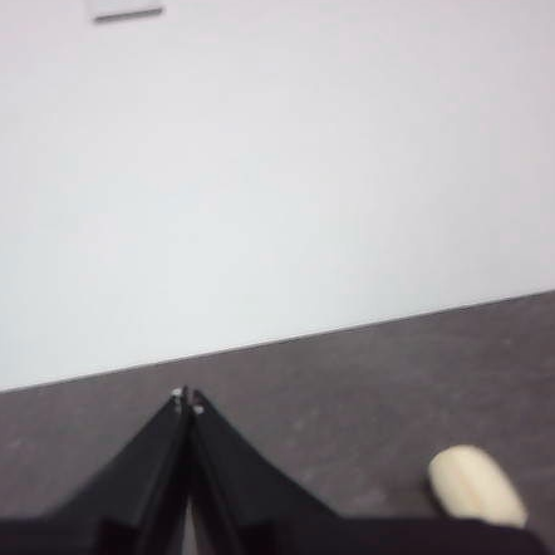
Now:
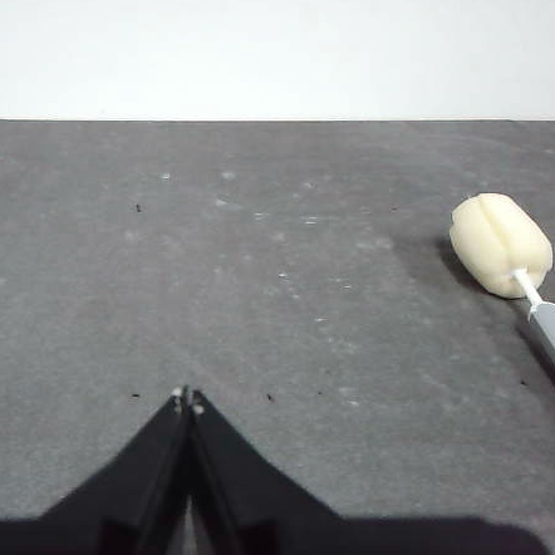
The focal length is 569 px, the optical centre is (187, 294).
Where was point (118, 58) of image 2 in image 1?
[113, 322]
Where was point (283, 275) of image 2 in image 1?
hidden
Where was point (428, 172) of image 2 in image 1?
[404, 390]
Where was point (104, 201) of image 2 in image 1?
hidden
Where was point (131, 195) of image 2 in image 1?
hidden
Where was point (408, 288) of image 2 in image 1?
hidden
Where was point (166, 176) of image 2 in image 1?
hidden
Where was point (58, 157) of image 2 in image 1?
[72, 430]
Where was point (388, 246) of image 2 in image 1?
[380, 498]
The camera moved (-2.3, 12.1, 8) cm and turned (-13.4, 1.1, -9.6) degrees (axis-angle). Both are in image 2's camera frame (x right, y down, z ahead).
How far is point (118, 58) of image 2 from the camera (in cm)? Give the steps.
In image 1: (113, 322)
Lens distortion: small
Corrected for the turn = (113, 322) rotated by (13.4, -1.1, 9.6) degrees = (108, 174)
Parallax in y = 174 - 58 = 116 px
Pixels from centre = 174 - 294 = -120 px
Depth = (focal length × move down - pixels from centre × move ahead) / parallax = (569 × 12.1 - (-120) × 8) / 116 = (6884.9 - (-960)) / 116 = 7844.9 / 116 = 67.6 cm
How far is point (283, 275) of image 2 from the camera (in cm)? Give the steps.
In image 1: hidden, so can't triangulate
Depth by eye ≈ 41.6 cm
